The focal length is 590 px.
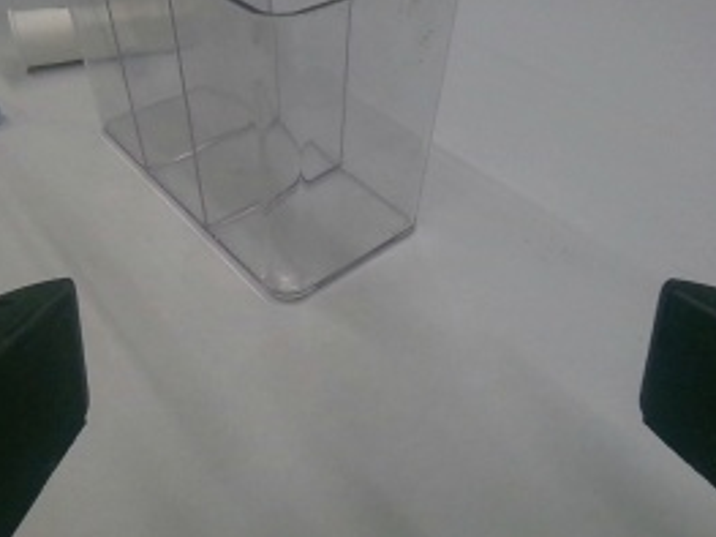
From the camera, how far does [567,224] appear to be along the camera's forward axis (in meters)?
0.214

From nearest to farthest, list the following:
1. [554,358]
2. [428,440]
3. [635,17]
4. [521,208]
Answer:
[428,440], [554,358], [521,208], [635,17]

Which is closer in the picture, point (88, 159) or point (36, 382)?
point (36, 382)

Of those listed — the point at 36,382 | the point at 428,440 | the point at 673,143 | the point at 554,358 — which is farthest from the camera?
the point at 673,143

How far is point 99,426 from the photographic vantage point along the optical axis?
143 millimetres

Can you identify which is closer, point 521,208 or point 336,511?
point 336,511

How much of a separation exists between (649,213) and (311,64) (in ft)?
0.486

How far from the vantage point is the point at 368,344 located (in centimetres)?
17.0

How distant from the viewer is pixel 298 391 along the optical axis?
156mm

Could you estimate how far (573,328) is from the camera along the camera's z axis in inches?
7.12

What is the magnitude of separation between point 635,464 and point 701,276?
78 mm

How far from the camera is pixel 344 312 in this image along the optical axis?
17.7 cm

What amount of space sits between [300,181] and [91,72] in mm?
115

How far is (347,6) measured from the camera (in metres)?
0.124

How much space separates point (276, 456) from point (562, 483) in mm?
68

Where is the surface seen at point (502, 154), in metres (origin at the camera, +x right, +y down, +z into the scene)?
(0.056, -0.045, 0.241)

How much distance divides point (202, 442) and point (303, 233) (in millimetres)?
61

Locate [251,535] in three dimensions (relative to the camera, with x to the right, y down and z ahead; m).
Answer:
(-0.024, 0.059, 0.129)

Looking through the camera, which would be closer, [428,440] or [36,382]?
[36,382]

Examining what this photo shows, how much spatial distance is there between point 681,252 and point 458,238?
74mm

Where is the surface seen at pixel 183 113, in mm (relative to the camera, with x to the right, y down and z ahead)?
(-49, -44, 162)

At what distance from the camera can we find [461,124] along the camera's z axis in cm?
25.5

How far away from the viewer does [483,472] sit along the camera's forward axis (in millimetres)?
146
